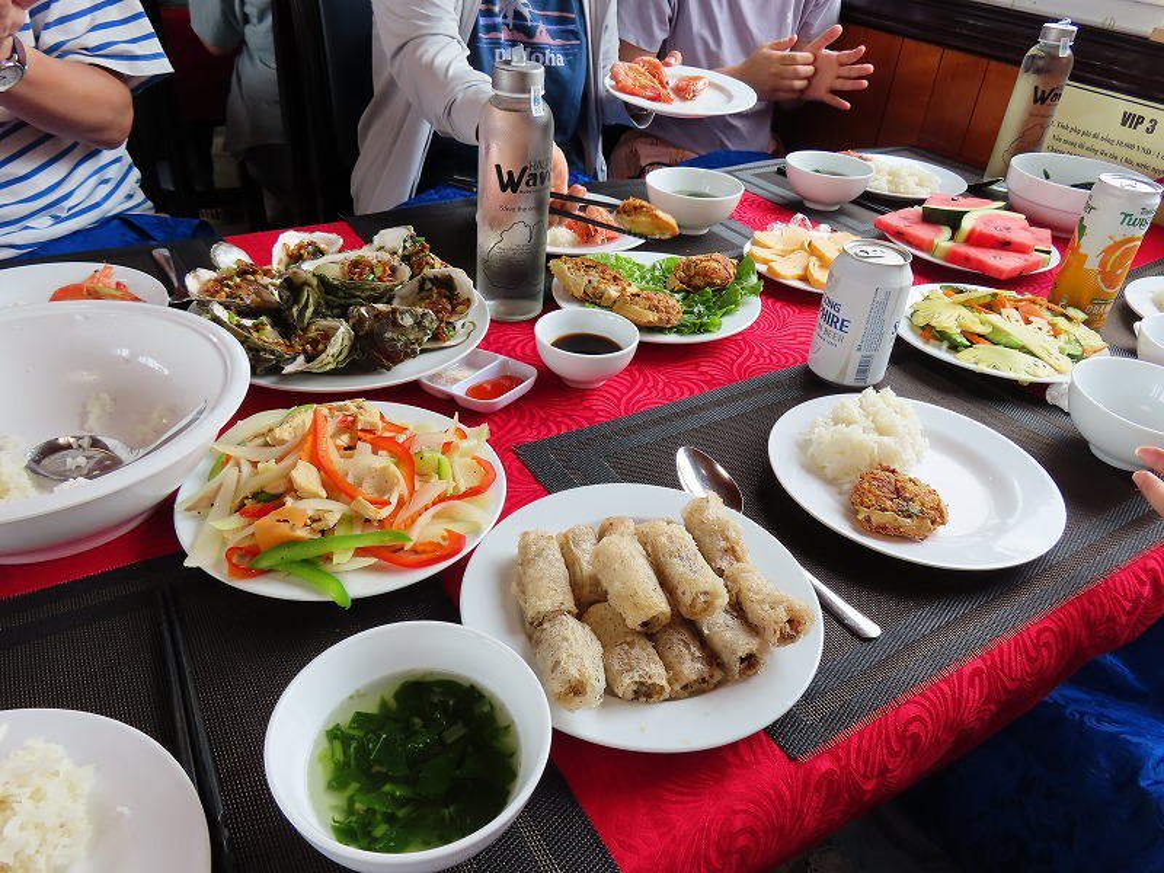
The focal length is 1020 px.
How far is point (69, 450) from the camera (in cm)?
74.0
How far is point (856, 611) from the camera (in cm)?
67.7
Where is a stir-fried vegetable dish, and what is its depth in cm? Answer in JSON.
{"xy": [339, 493], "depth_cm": 67.5}
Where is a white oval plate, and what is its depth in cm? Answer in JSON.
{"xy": [619, 713], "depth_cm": 57.4}
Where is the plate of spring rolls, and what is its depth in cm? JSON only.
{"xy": [648, 614], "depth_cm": 59.5}
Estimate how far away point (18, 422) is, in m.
0.745
